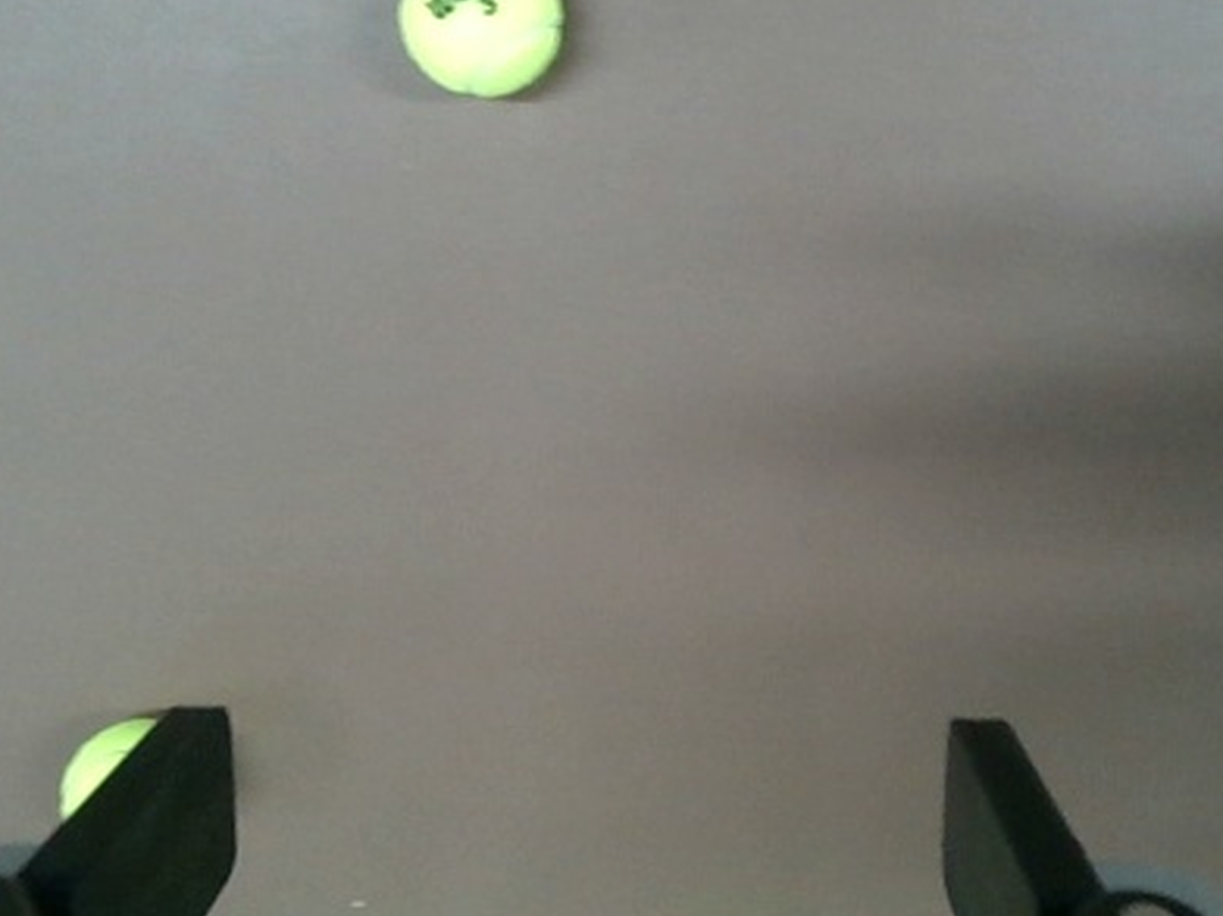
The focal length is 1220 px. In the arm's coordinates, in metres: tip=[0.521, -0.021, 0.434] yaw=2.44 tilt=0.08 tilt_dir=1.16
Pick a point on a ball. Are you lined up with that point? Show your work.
Ball: pixel (480, 17)
Spot straight below the gripper: (625, 309)
Error right in the picture ≈ -0.056 m
Error up in the picture ≈ 0.136 m
Picture right, in the arm's axes = (cos(yaw), sin(yaw)) = (cos(2.44), sin(2.44)) = (-0.764, 0.645)
Picture up, in the arm's axes = (-sin(yaw), cos(yaw)) = (-0.645, -0.764)
Move = error right × picture right + error up × picture up = -0.056 × (-0.764, 0.645) + 0.136 × (-0.645, -0.764) = (-0.045, -0.140) m
Target = tip + move = (0.521, -0.021) + (-0.045, -0.140) = (0.476, -0.161) m
Distance to move = √((-0.045)² + (-0.140)²) = 0.147 m
Lined up (within 0.02 m)? 0.147 ≥ 0.02, so no
